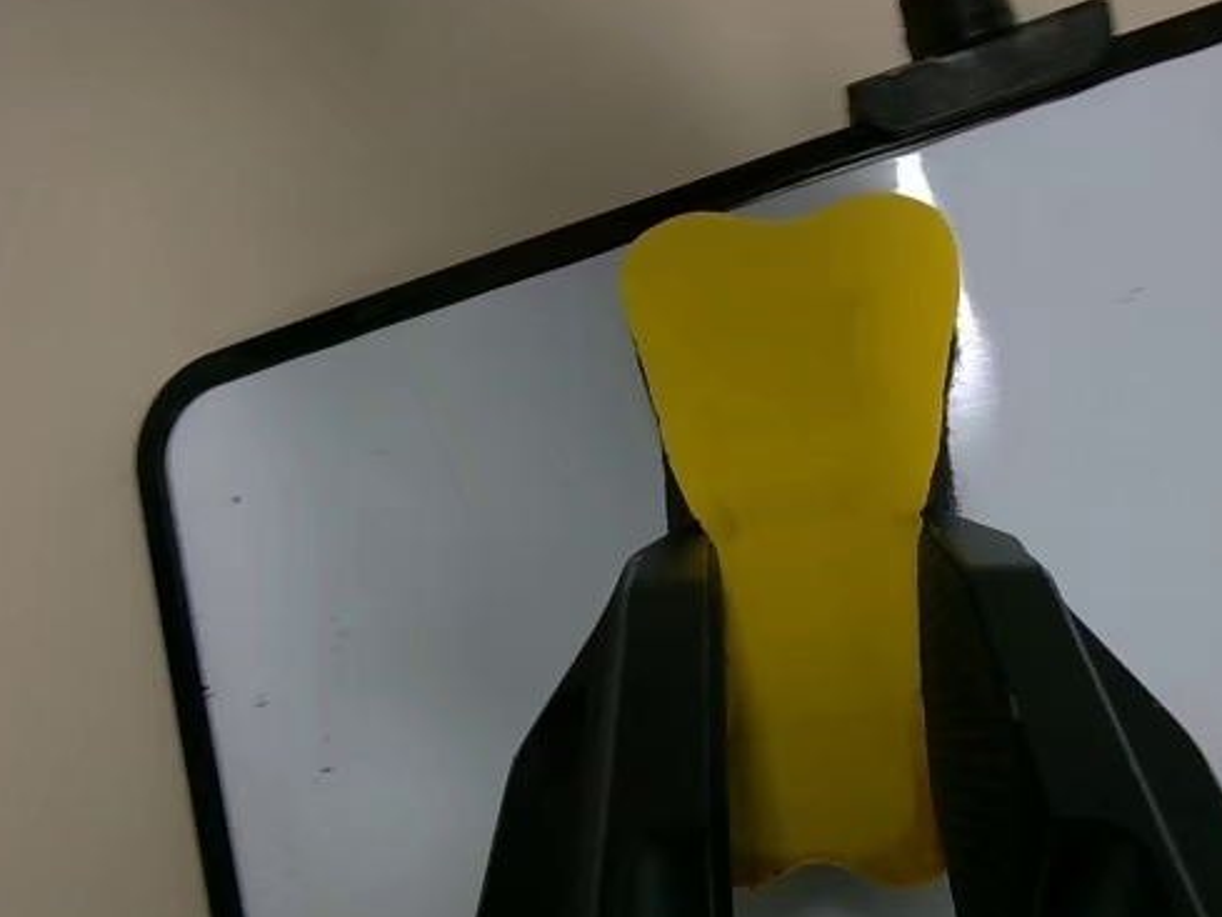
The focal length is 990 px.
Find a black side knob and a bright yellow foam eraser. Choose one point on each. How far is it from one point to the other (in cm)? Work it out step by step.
Black side knob: pixel (955, 3), depth ~ 11.5 cm
Bright yellow foam eraser: pixel (793, 341), depth ~ 9.6 cm
Offset across the image ~ 4.7 cm
Depth offset = 11.5 - 9.6 = 1.9 cm
Straight-line distance = sqrt(offset across the image**2 + depth offset**2) = sqrt(4.7**2 + 1.9**2) = 5.1 cm
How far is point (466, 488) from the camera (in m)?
0.125
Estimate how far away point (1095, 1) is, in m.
0.114
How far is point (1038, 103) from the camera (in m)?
0.118
